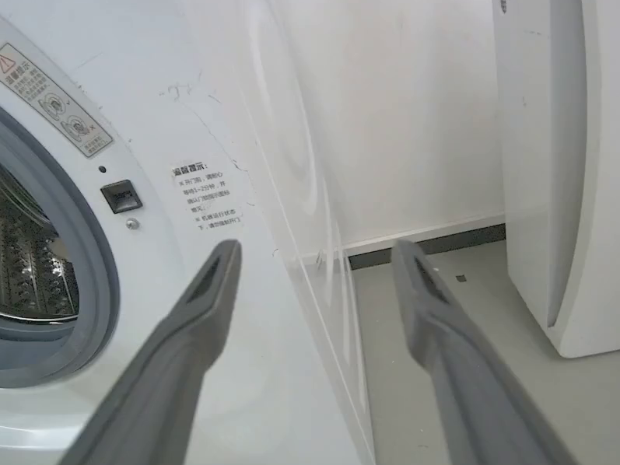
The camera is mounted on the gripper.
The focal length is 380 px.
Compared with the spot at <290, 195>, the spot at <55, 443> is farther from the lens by 6 centimeters.
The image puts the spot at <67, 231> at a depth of 28 centimeters.
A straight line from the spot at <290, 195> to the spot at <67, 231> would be 18 centimeters long.
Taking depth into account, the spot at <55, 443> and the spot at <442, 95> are 77 centimeters apart.
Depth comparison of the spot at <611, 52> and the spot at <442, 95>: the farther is the spot at <442, 95>.
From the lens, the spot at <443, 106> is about 71 centimeters away.
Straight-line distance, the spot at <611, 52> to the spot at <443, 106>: 39 centimeters.
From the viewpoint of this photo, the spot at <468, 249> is 86 centimeters away.
